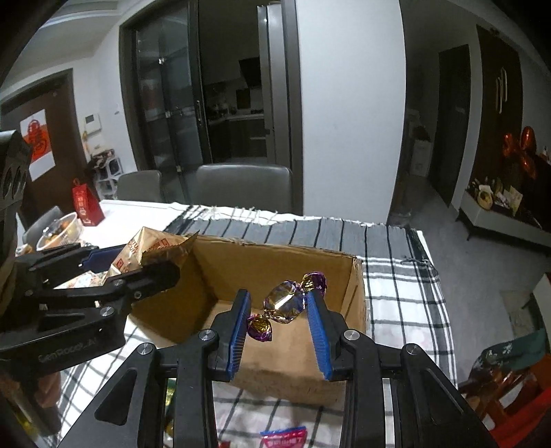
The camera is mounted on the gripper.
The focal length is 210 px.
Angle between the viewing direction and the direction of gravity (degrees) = 56
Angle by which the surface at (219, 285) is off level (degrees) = 90
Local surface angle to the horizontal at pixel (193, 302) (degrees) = 89
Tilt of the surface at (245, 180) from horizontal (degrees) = 59
